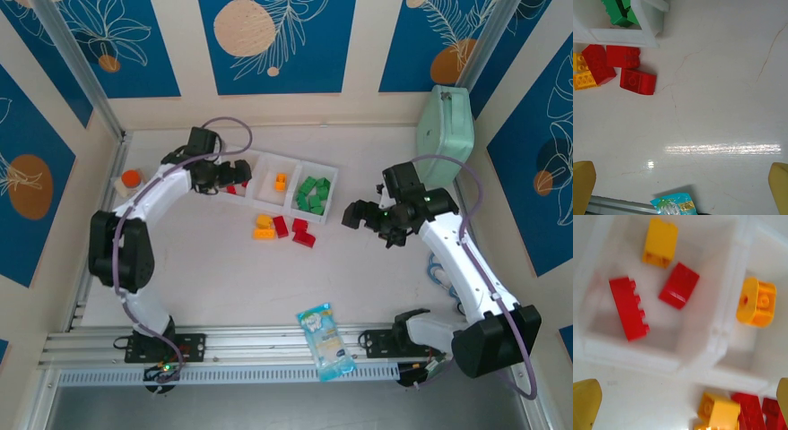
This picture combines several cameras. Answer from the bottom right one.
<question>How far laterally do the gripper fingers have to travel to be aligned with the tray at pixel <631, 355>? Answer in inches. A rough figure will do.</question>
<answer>left by 2 inches</answer>
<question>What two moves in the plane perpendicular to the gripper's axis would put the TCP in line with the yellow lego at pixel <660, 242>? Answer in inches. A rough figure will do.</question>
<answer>left by 1 inch and up by 3 inches</answer>
